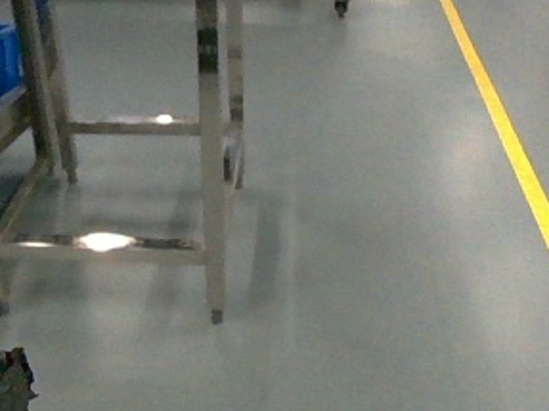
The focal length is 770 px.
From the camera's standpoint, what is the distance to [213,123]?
1361 mm

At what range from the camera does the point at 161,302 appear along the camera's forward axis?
66.94 inches

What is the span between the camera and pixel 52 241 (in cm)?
155.1

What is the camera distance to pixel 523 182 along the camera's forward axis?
219.0 cm

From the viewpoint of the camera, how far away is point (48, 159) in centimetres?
209.8

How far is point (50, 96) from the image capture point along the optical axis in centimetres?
199.6

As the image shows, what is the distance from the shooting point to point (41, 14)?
73.54 inches
